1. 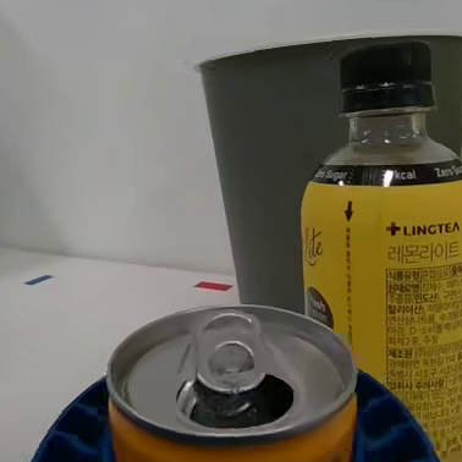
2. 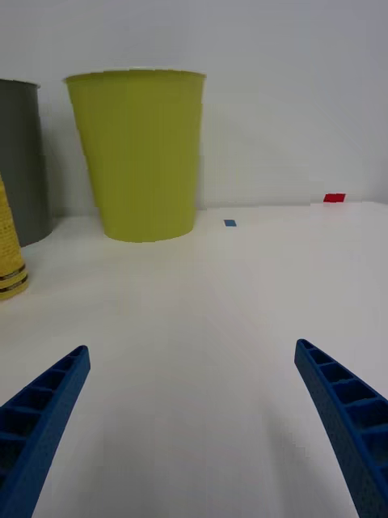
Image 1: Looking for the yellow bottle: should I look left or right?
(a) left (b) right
b

